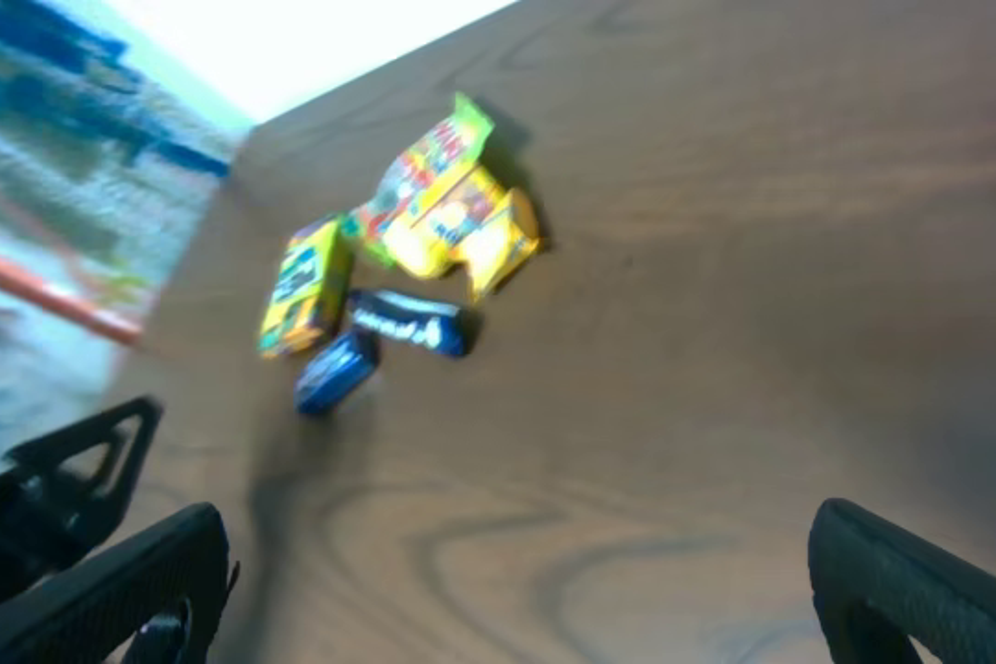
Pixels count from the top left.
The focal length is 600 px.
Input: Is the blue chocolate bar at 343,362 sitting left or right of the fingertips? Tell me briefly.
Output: Left!
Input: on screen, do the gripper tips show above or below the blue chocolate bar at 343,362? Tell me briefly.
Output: In the shot, the gripper tips are below the blue chocolate bar at 343,362.
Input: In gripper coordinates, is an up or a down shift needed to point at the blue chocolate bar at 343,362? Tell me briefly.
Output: It's down in the gripper's frame.
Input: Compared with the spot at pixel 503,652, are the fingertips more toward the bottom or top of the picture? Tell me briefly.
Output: The fingertips are closer to the top edge than the spot at pixel 503,652.
